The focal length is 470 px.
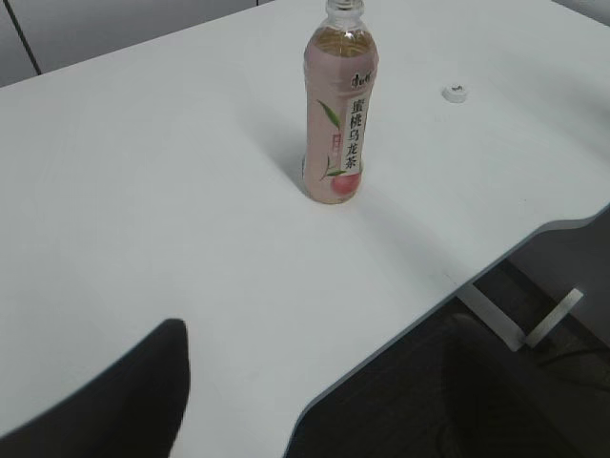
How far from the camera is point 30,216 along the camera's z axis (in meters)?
0.476

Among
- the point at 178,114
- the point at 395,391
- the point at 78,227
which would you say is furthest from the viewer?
the point at 395,391

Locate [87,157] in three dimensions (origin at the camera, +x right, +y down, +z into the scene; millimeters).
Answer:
(-246, -62, 533)

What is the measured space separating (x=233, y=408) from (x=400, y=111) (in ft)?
1.343

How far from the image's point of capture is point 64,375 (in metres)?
0.372

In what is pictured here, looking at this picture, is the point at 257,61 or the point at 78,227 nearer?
the point at 78,227

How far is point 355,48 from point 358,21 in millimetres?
20

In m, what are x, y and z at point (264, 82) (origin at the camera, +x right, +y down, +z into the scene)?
(-0.055, -0.176, 0.636)

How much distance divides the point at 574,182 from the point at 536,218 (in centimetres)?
7.9

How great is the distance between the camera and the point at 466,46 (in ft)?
2.310

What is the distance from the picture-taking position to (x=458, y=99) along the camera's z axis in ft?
2.002

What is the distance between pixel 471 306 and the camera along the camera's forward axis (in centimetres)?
120.8

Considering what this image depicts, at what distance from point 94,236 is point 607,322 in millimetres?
1127

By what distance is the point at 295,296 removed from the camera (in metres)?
0.421

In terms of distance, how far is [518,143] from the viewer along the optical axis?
22.13 inches

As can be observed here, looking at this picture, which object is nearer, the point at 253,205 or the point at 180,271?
the point at 180,271

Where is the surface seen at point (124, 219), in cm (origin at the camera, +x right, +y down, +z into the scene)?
(-18.2, 0.7, 47.5)

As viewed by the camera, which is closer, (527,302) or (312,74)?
(312,74)

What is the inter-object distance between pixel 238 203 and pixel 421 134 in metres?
0.241

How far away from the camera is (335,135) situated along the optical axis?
0.425 m

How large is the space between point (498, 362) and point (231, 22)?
2.430 ft

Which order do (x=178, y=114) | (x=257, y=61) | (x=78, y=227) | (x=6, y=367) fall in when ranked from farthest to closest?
(x=257, y=61), (x=178, y=114), (x=78, y=227), (x=6, y=367)

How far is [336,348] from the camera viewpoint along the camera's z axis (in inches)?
15.34
